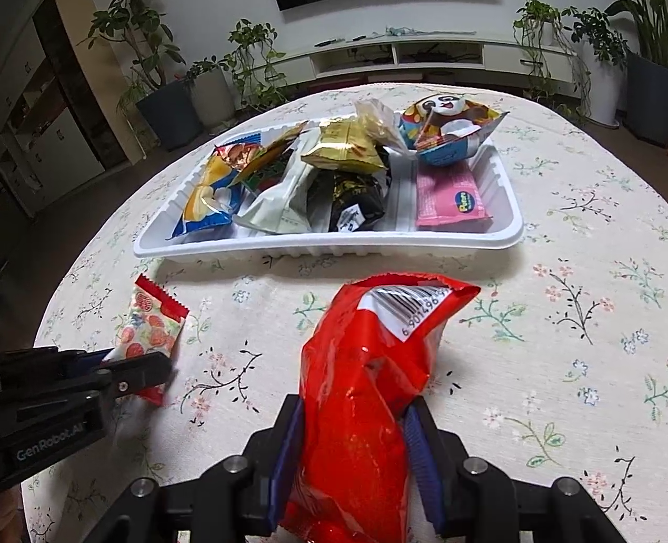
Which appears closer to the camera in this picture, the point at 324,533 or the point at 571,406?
the point at 324,533

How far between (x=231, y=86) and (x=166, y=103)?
0.507m

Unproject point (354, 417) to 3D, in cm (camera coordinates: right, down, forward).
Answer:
(0.6, 4.2, 8.6)

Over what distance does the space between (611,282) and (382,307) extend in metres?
0.148

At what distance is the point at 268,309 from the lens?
18.4 centimetres

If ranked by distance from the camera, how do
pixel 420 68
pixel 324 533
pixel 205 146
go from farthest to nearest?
pixel 420 68, pixel 205 146, pixel 324 533

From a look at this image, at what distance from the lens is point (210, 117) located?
79.69 inches

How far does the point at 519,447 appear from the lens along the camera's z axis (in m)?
0.099

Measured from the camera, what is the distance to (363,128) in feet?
0.669

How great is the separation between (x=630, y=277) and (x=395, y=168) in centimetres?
19.0

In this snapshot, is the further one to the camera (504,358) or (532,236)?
(532,236)

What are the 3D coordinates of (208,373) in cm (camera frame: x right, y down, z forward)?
(-7.0, 5.4, 16.3)

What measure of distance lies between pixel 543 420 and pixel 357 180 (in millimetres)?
166

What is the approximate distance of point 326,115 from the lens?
0.418 meters

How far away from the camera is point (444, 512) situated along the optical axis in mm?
54

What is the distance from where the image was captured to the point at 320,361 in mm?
106

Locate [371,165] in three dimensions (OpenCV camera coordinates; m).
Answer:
(0.022, -0.066, 0.191)

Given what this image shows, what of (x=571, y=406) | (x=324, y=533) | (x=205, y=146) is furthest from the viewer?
(x=205, y=146)

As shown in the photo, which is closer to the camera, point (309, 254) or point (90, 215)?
point (309, 254)

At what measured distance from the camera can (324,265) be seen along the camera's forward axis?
19.7cm

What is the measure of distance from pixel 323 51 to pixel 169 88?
3.669 ft

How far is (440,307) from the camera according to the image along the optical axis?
4.18 inches

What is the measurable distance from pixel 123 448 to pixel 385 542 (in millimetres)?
160
